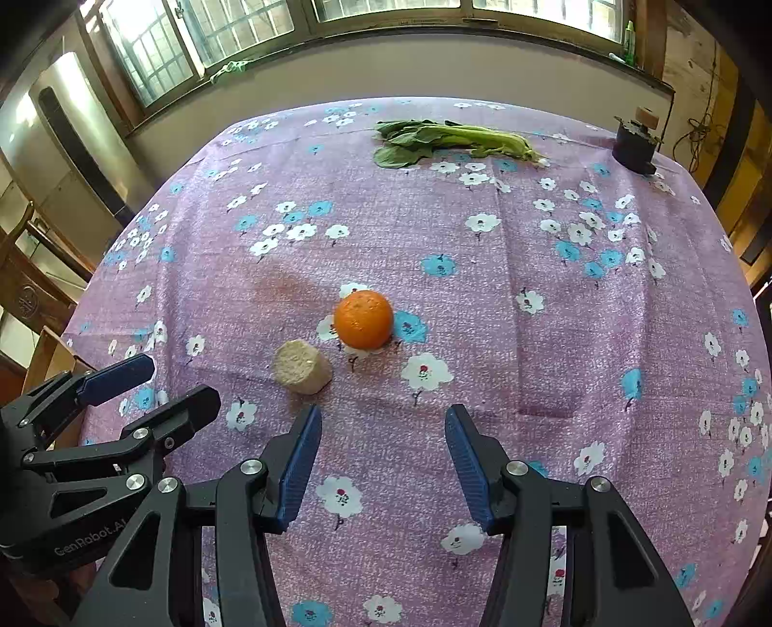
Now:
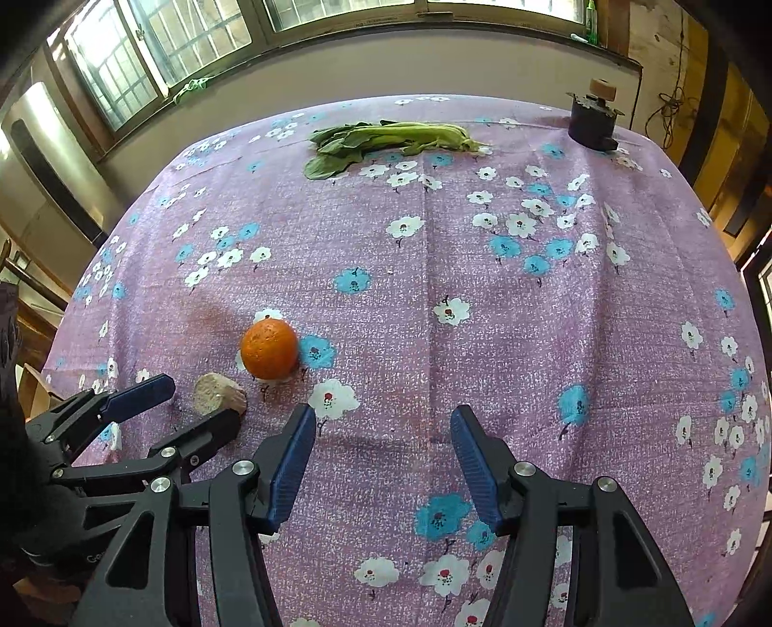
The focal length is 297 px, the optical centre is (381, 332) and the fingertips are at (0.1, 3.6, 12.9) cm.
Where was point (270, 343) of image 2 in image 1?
[373, 313]
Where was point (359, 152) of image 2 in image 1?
[430, 148]
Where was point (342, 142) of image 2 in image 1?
[415, 136]
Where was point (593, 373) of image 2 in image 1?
[645, 361]
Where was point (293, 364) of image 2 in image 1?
[388, 336]
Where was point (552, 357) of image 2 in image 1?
[610, 347]
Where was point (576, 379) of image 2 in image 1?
[635, 364]
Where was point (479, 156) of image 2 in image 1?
[539, 167]
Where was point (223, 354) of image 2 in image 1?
[301, 324]
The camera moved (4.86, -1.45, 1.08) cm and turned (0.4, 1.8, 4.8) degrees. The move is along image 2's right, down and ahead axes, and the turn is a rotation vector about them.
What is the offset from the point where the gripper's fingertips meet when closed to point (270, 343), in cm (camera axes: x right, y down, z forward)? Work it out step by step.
Match in image 1: (373, 313)
Lens distortion: small
Without the rotation = (373, 313) rotated by (-0.4, -1.8, -4.8) degrees = (362, 316)
Shift in x = 362 − 270 = 92 px
Pixels from centre = 362 − 381 = -19 px
Depth = (focal length × move right − pixels from centre × move ahead) ÷ shift = (297 × 4.86 − (-19) × 1.08) ÷ 92 = (1443.42 − (-20.52)) ÷ 92 = 1463.94 ÷ 92 = 15.9 cm
Right of the camera ≈ -6.2 cm
Down from the camera ≈ 0.6 cm
From the fingertips = (right, down, depth) − fingertips = (-6.2, 0.6, 15.9) − (0.1, 3.6, 12.9) = (-6.3, -3.0, 3.0) cm
Between the fingers? no
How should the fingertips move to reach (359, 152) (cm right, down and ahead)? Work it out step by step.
Match in image 1: (430, 148)
Lens distortion: too large to triangulate
Depth ≈ 25.7 cm
Right of the camera ≈ -2.2 cm
Down from the camera ≈ -18.1 cm
From the fingertips = (right, down, depth) − fingertips = (-2.2, -18.1, 25.7) − (0.1, 3.6, 12.9) = (-2.3, -21.7, 12.8) cm
Between the fingers? no
